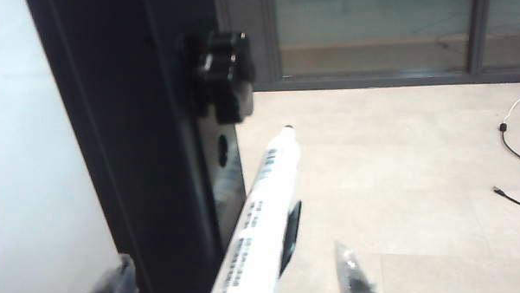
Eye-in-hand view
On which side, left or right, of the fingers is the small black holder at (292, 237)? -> right
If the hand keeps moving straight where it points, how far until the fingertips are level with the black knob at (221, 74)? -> 0.016 metres
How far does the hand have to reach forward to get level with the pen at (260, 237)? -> 0.011 metres
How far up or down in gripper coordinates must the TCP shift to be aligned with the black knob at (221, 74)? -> up by 0.044 metres
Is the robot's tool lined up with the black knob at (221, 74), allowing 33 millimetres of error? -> no
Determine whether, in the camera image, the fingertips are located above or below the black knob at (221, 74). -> below
